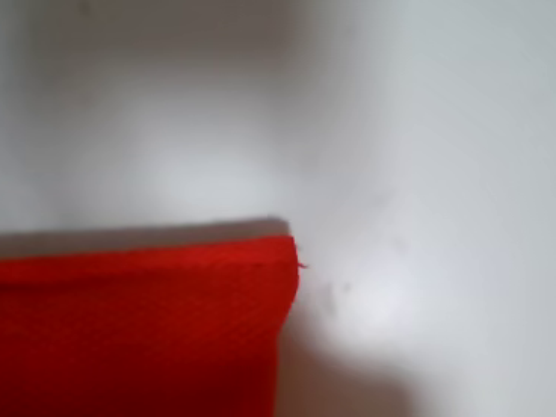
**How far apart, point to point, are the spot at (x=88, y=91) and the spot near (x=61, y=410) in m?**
They're about 0.082 m apart.

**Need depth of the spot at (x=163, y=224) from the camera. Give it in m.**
Close to 0.143 m.

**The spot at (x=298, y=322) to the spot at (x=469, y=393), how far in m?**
roughly 0.056 m

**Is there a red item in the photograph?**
Yes, there is a red item in the photograph.

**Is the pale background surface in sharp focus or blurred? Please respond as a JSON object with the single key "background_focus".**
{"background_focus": "blurred"}

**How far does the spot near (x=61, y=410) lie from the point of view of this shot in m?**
I'd estimate 0.136 m.

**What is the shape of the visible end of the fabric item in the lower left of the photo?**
The visible end is roughly rectangular, with a corner at its upper right and a slightly curved side edge.

